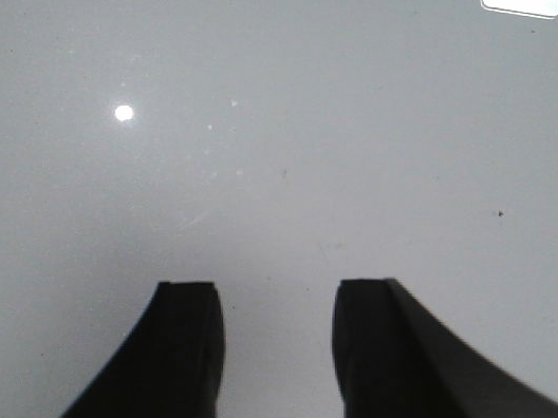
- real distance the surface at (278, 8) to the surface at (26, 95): 20 cm
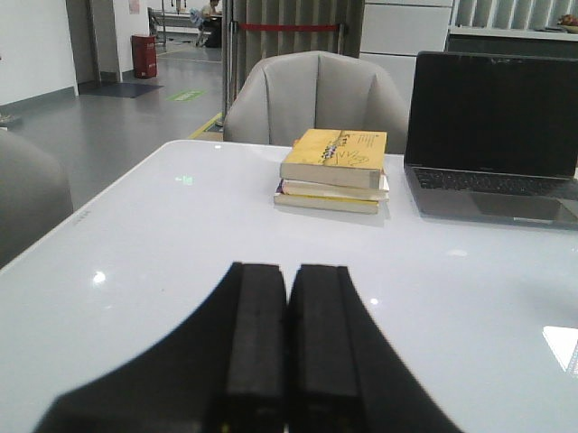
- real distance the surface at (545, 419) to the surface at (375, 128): 88 cm
